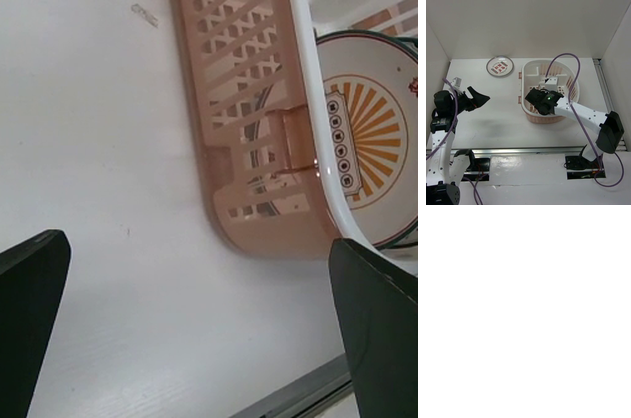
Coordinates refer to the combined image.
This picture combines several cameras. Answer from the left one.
Euclidean distance, fingertips → the orange sunburst plate at column 376, row 136? A rough figure will do. -> 12 in
